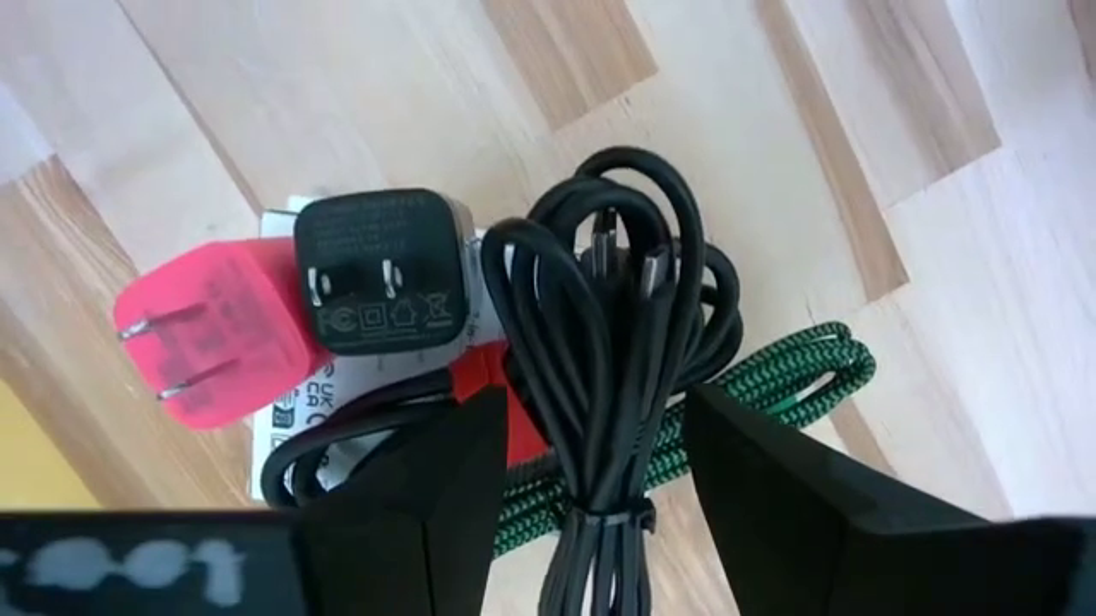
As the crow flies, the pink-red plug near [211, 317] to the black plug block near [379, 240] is 4 cm.
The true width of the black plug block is 3 cm.
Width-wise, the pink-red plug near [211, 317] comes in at 4 cm.
